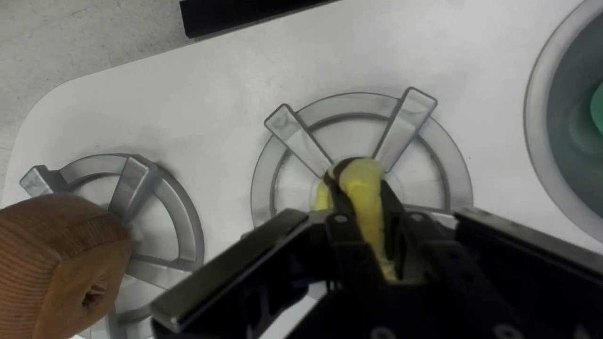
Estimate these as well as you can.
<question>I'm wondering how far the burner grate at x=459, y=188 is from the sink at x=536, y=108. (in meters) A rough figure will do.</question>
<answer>0.06</answer>
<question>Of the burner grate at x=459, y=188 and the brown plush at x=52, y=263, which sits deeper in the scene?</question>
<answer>burner grate</answer>
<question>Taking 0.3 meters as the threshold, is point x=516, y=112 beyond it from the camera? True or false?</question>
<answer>False.</answer>
